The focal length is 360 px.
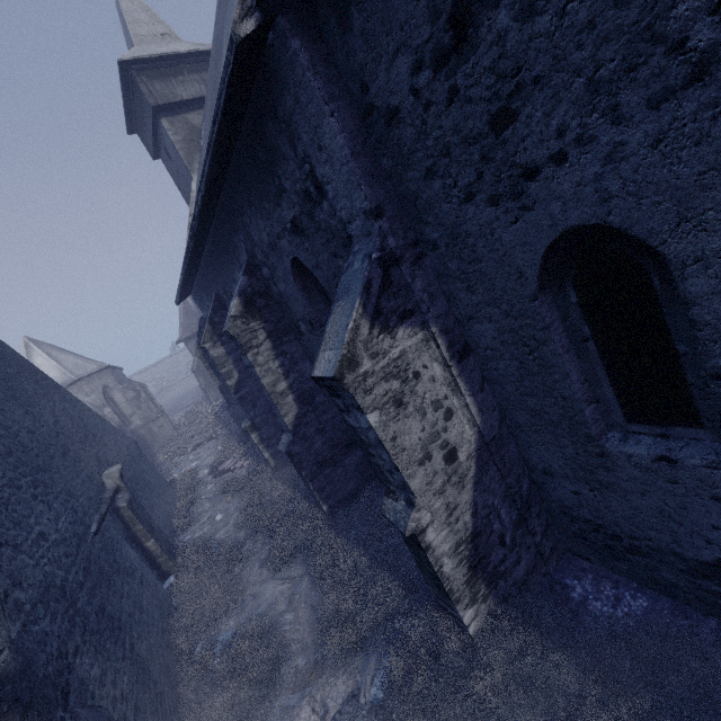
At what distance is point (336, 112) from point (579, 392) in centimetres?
366

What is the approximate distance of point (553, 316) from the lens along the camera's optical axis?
11.0 feet

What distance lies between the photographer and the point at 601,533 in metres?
4.27

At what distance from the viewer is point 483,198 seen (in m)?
3.14

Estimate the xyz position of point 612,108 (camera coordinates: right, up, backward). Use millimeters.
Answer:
(1528, 1528, -2188)

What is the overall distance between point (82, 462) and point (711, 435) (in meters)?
11.8

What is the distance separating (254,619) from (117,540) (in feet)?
13.0

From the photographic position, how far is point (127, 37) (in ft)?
49.6

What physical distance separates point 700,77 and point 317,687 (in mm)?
7196

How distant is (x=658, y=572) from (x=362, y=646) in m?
3.74

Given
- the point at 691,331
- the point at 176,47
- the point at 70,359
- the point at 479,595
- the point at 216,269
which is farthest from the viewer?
the point at 70,359

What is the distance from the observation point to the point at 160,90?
46.0ft

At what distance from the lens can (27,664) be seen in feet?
11.1

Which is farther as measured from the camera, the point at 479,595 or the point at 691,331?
the point at 479,595

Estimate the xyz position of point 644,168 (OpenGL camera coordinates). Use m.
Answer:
(1.75, 1.18, -2.22)

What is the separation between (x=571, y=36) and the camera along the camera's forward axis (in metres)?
2.15

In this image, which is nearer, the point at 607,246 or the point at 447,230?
the point at 607,246

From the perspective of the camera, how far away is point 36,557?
4664 millimetres

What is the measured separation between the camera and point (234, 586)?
24.7 ft

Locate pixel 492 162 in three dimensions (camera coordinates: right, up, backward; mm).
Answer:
(1069, 1597, -2912)

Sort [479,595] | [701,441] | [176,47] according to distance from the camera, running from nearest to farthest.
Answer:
1. [701,441]
2. [479,595]
3. [176,47]

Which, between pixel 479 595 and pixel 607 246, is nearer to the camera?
pixel 607 246

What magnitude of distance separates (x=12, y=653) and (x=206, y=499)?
36.4 feet
